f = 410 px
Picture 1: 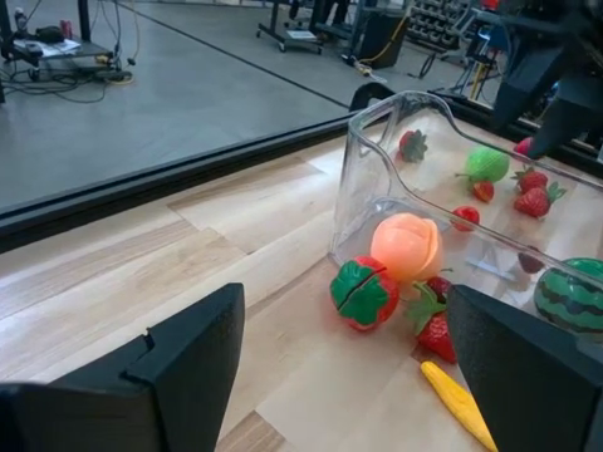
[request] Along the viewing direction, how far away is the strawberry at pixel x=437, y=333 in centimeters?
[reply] 27.1 cm
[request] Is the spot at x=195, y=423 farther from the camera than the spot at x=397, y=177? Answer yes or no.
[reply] No
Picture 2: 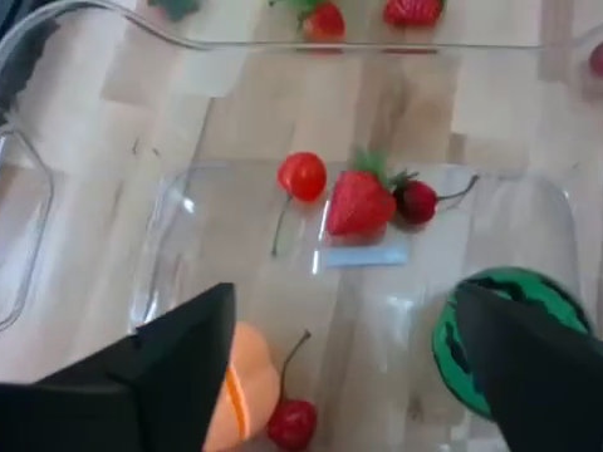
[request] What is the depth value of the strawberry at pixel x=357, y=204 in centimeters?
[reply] 19.2 cm
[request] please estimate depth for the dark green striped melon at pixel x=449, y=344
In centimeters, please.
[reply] 15.7 cm
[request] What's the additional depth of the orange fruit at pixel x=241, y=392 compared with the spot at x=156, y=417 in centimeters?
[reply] 9.6 cm
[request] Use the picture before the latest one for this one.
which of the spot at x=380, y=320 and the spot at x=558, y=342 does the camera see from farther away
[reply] The spot at x=380, y=320
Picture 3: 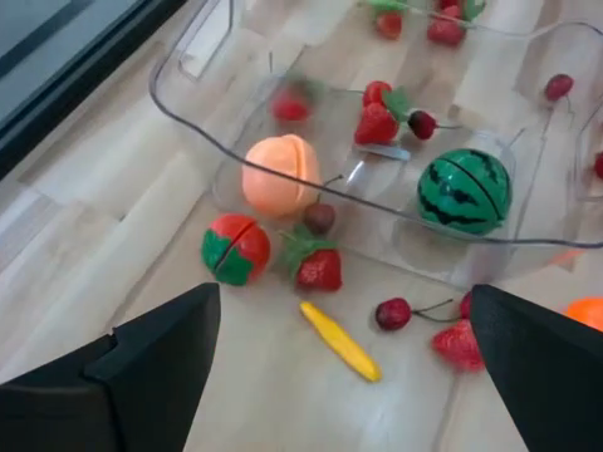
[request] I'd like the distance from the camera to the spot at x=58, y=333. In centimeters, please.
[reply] 25.6 cm
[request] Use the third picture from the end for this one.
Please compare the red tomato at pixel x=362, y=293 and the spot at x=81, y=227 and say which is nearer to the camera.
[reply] The red tomato at pixel x=362, y=293
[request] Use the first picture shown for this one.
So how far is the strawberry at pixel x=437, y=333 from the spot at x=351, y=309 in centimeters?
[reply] 6.2 cm
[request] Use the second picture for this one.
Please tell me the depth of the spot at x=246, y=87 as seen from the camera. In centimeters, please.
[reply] 25.4 cm
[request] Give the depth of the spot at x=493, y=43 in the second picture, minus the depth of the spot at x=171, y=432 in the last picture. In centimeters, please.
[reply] 16.9 cm
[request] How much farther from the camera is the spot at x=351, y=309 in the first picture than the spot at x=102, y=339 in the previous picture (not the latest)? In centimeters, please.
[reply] 5.2 cm
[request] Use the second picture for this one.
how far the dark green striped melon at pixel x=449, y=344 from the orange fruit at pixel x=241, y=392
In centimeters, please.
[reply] 8.3 cm
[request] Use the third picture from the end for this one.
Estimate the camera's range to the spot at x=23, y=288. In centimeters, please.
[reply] 27.6 cm
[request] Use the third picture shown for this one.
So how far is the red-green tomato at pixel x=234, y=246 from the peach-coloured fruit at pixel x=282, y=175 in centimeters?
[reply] 5.5 cm
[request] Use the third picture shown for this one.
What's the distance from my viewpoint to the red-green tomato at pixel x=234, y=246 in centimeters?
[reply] 25.0 cm
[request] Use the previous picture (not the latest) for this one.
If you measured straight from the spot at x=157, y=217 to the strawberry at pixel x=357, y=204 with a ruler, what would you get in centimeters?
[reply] 11.6 cm
